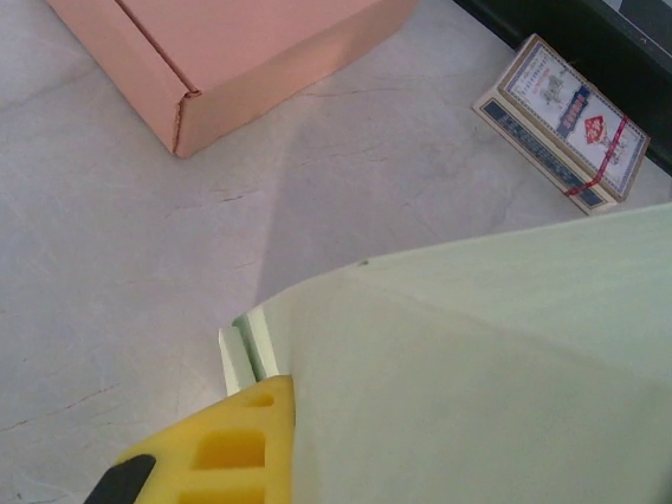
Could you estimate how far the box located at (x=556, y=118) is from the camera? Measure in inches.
9.4 inches.
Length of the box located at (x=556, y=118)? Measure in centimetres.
8.8 centimetres.
